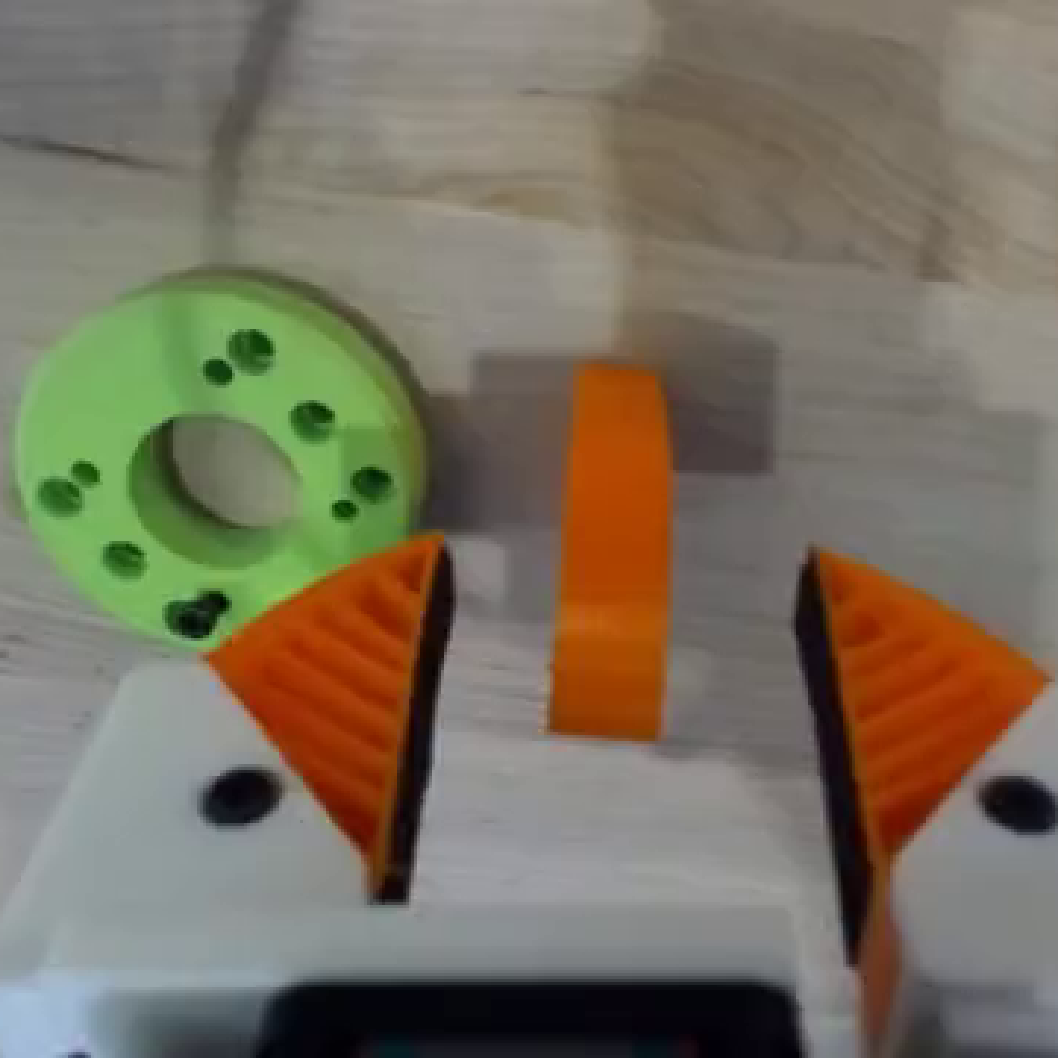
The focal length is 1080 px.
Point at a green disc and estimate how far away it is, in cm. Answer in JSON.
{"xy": [216, 348], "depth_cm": 22.4}
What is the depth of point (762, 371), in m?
0.248
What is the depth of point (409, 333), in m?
0.244
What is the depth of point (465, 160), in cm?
22.9
